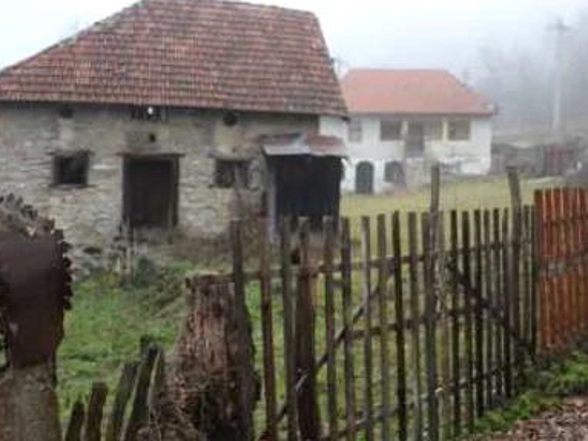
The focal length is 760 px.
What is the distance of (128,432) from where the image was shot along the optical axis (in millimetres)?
3600

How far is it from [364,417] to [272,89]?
15924 mm

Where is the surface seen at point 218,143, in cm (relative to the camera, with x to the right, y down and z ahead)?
(-189, -194, 1960)

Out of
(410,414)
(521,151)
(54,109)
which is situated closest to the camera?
(410,414)

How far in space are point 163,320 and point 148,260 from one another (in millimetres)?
5365

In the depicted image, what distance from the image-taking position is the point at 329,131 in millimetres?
23937

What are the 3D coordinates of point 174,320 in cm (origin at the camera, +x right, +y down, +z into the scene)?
(-204, 171, 1312)

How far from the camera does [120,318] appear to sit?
1414 centimetres

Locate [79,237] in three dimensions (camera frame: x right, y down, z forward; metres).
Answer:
(-5.25, 0.43, 19.10)

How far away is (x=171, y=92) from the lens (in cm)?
1931

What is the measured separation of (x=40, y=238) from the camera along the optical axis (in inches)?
99.6

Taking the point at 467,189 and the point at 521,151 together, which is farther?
the point at 521,151

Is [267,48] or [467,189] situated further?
[467,189]

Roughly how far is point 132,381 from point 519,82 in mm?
73974

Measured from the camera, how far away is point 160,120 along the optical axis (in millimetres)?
19314

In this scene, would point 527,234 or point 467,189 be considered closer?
point 527,234

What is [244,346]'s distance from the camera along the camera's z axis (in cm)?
427

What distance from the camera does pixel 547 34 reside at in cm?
7655

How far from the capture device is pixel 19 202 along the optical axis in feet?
9.14

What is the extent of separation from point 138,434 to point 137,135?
1622cm

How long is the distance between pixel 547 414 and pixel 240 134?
47.5 feet

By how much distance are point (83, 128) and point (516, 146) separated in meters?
29.4

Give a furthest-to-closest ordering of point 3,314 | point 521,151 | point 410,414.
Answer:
point 521,151 > point 410,414 > point 3,314
